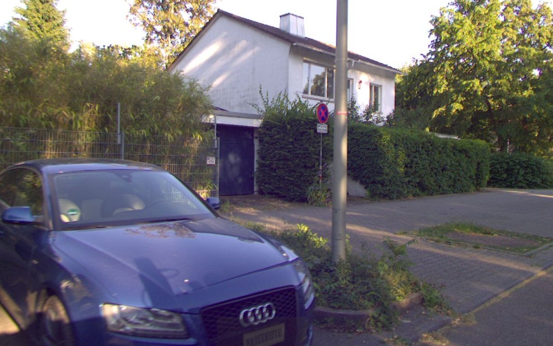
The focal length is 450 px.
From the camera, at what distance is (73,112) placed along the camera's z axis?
27.5 ft

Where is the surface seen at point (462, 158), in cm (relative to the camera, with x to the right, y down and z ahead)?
(797, -63, 1972)

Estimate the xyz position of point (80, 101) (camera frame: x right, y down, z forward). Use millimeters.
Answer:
(-3864, -1363, 8680)

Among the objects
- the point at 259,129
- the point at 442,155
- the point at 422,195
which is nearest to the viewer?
the point at 259,129

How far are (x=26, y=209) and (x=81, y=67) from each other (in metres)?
6.05

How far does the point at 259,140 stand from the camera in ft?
50.0

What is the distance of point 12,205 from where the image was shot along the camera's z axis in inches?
155

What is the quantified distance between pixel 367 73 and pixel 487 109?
41.5 ft

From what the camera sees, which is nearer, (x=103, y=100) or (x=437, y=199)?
(x=103, y=100)

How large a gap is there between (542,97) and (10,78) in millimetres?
27217

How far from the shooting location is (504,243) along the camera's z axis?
815cm

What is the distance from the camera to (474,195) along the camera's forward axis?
1787 centimetres

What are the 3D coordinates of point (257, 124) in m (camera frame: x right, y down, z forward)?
(-0.63, -1.54, 14.64)

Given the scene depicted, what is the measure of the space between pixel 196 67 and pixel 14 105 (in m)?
15.9

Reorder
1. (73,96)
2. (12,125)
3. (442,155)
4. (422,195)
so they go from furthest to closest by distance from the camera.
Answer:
(442,155), (422,195), (73,96), (12,125)

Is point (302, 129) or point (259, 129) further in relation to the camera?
point (259, 129)

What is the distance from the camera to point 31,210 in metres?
3.27

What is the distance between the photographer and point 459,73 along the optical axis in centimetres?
2961

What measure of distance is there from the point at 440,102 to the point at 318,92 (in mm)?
12535

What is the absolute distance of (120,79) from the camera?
9.51 meters

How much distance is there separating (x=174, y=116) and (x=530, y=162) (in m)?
23.2

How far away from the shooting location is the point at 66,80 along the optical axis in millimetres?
8408
